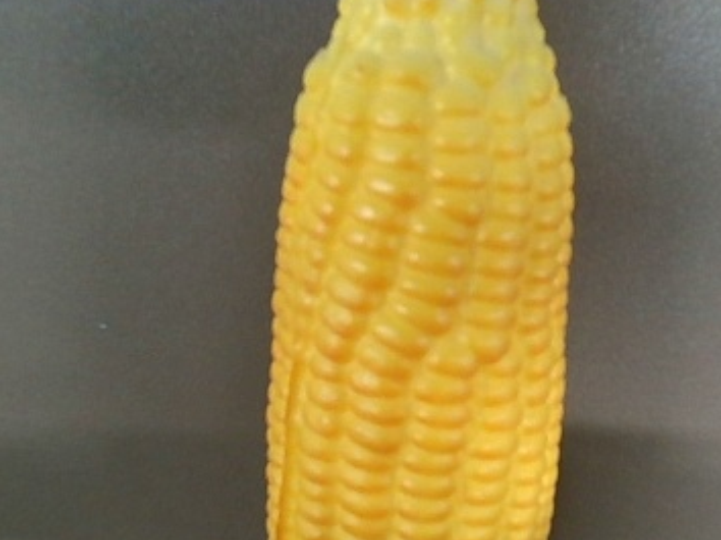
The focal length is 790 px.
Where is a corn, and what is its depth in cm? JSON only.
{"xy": [422, 241], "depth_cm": 10.2}
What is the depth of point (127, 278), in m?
0.147
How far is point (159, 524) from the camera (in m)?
0.168
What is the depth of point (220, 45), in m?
0.130
